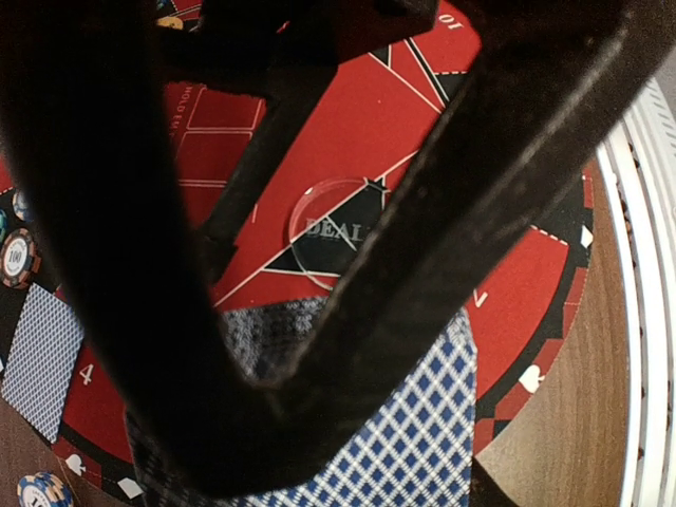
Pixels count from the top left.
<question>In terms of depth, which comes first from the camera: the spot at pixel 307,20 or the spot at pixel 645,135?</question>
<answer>spot at pixel 307,20</answer>
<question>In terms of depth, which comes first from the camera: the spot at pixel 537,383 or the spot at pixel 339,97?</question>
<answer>spot at pixel 537,383</answer>
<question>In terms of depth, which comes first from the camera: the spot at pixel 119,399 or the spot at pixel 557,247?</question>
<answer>spot at pixel 119,399</answer>
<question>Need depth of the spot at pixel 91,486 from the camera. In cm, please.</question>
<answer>14.4</answer>
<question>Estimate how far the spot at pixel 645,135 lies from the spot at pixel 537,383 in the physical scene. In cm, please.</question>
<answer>23.1</answer>
